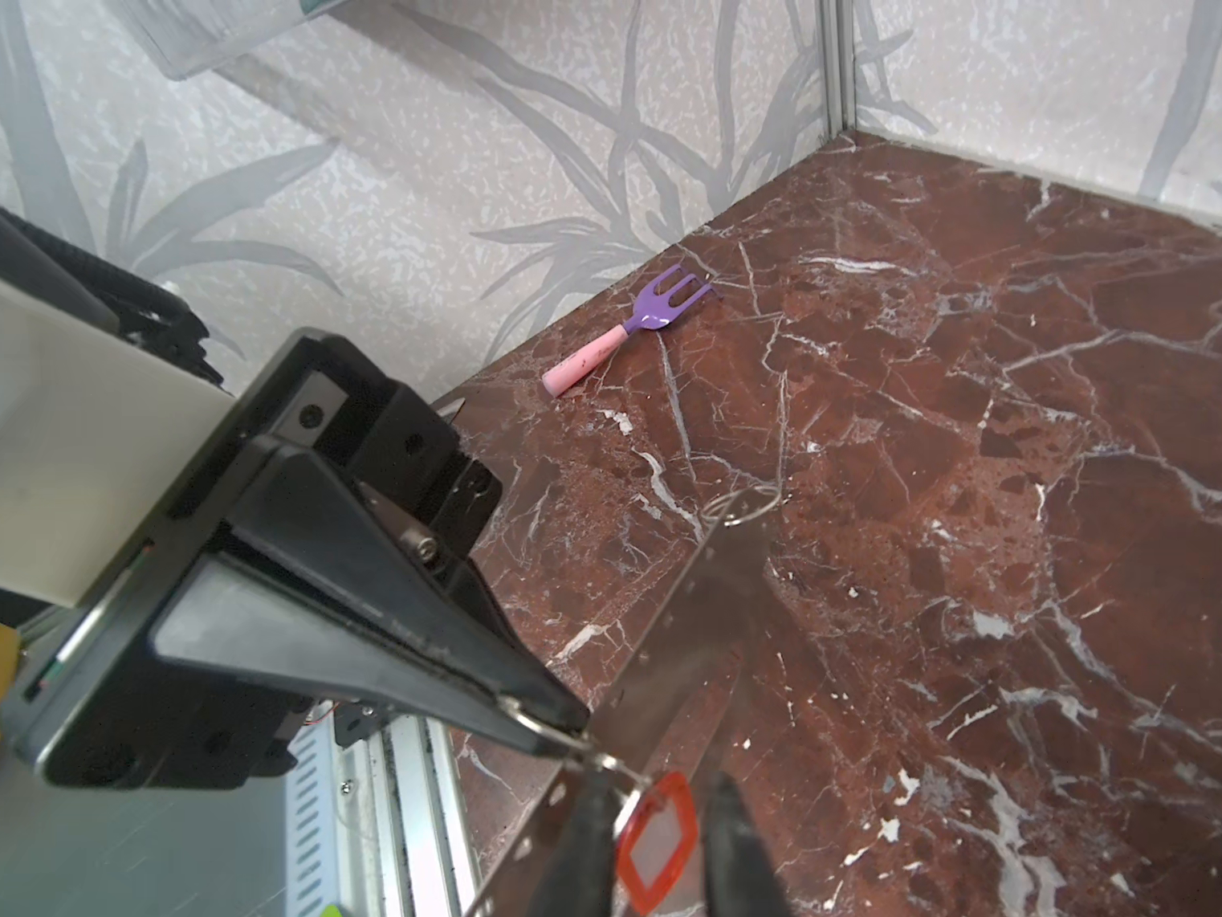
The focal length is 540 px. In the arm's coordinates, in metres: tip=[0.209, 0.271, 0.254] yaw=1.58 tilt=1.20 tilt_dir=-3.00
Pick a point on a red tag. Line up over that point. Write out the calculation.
Red tag: pixel (653, 833)
Going straight down, the gripper lands at: (680, 823)
Gap right in the picture ~ -0.006 m
Gap up in the picture ~ -0.002 m
Picture right, in the arm's axes = (cos(yaw), sin(yaw)) = (cos(1.58), sin(1.58)) = (-0.009, 1.000)
Picture up, in the arm's axes = (-sin(yaw), cos(yaw)) = (-1.000, -0.009)
Move = gap right * picture right + gap up * picture up = -0.006 * (-0.009, 1.000) + (-0.002) * (-1.000, -0.009) = (0.002, -0.006) m
Target = tip + move = (0.209, 0.271) + (0.002, -0.006) = (0.211, 0.265) m
Length of the move = sqrt(0.002**2 + (-0.006)**2) = 0.006 m
Lined up before moving (within 0.02 m)? 0.006 < 0.02, so yes
